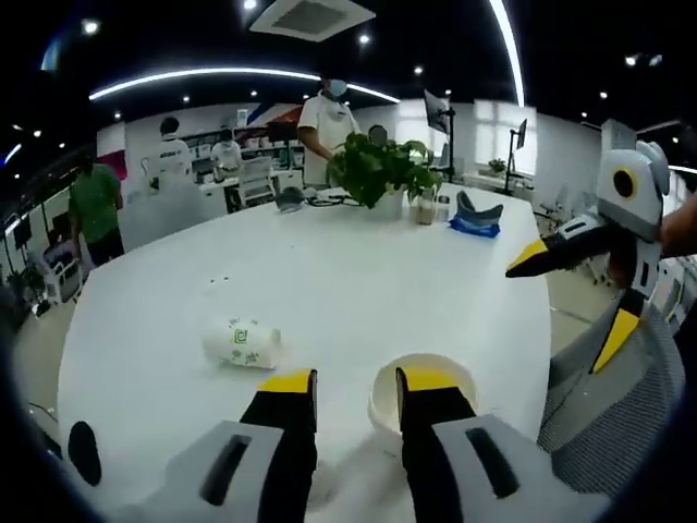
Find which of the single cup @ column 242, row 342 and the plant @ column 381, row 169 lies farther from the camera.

the plant

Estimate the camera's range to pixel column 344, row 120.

~1.51 m

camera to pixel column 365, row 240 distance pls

~0.64 m

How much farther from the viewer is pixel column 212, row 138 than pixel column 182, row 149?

~2.32 m

